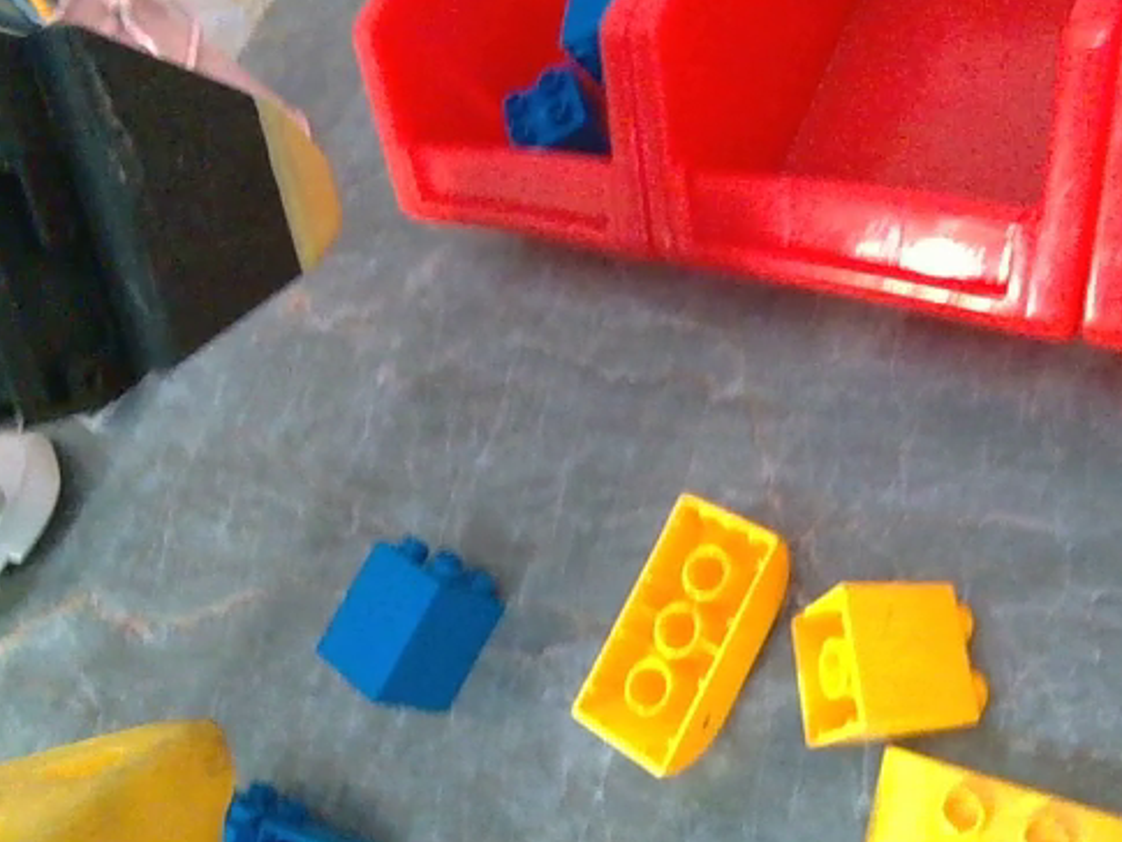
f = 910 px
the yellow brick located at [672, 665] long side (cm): 6.5
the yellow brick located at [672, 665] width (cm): 3.6
